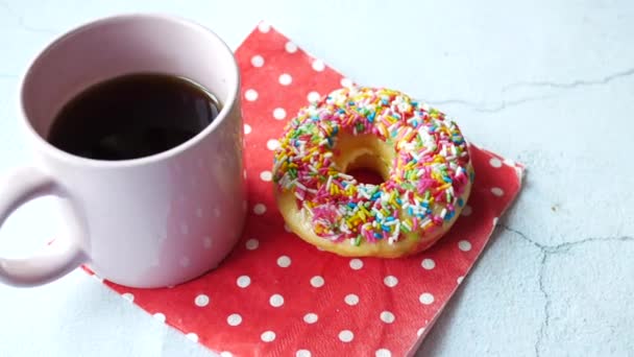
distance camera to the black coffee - 48 cm
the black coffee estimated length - 7 cm
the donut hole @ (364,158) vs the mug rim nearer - the mug rim
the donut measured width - 8 cm
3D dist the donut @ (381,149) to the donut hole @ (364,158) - 1 cm
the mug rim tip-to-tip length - 8 cm
